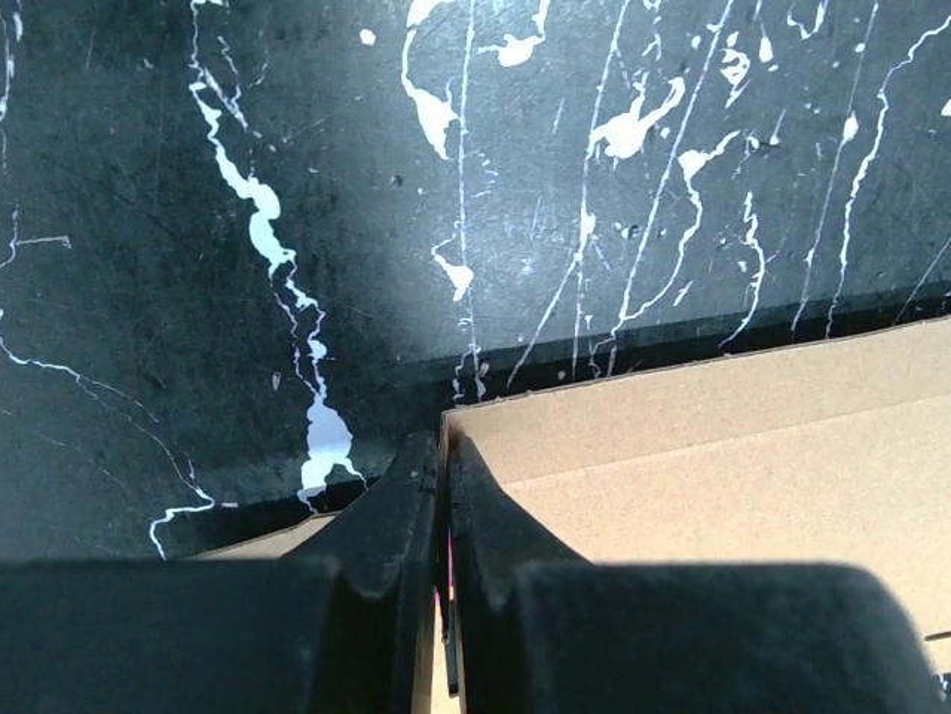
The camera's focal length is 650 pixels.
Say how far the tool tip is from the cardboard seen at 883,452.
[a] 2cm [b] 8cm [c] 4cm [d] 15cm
[d]
